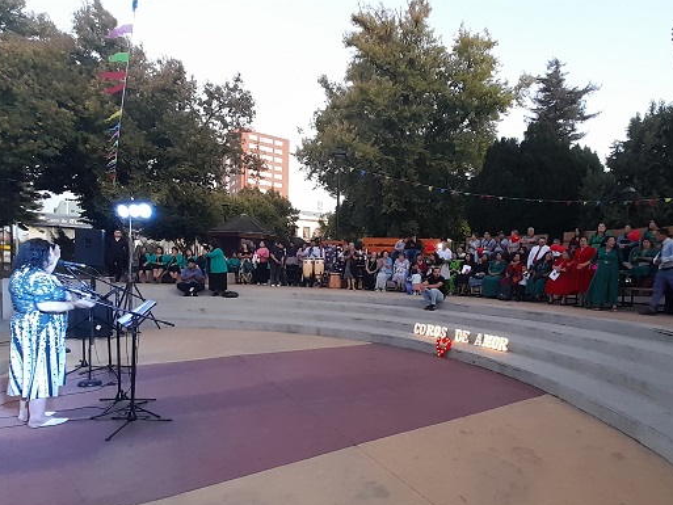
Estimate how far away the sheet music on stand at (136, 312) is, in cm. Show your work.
Edges: (119, 325), (155, 302)
Physical size ≈ 38.6 cm
Size in pixels = √((155 - 119)² + (325 - 302)²) = 43 px
Focal length ≈ 510 px
Distance from the camera = focal length · physical size / size in pixels = 510 · 38.6 / 43 = 457.8 cm
